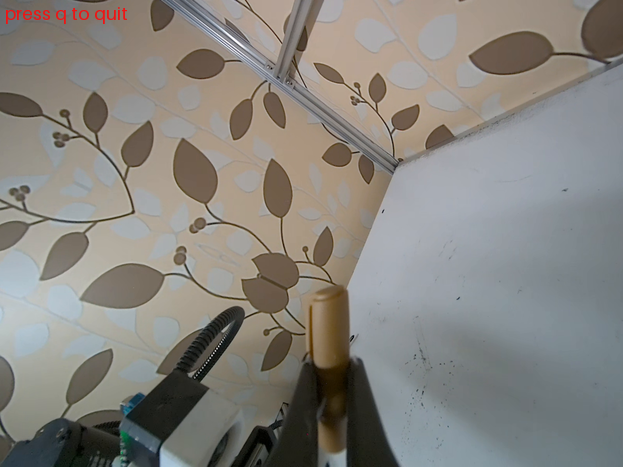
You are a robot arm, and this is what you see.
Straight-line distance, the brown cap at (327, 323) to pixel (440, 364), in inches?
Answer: 14 in
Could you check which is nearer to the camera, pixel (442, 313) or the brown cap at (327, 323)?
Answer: The brown cap at (327, 323)
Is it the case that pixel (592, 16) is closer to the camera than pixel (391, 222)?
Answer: Yep
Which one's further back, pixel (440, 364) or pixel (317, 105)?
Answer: Pixel (317, 105)
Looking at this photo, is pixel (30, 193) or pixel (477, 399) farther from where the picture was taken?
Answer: Pixel (30, 193)
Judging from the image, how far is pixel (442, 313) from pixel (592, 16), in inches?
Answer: 17 in
